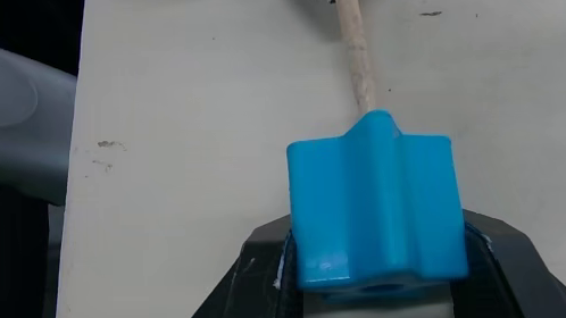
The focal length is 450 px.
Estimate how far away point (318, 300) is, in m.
0.096
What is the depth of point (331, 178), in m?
0.082
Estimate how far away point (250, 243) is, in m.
0.076
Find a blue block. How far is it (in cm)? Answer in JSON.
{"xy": [377, 220], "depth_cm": 7.3}
